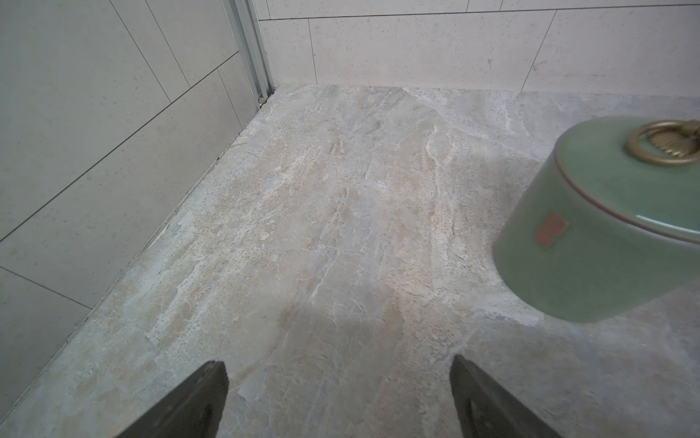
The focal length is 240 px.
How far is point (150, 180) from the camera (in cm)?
27.9
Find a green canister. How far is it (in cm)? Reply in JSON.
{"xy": [596, 245], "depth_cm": 10.9}
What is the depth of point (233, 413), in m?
0.14
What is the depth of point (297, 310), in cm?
17.3
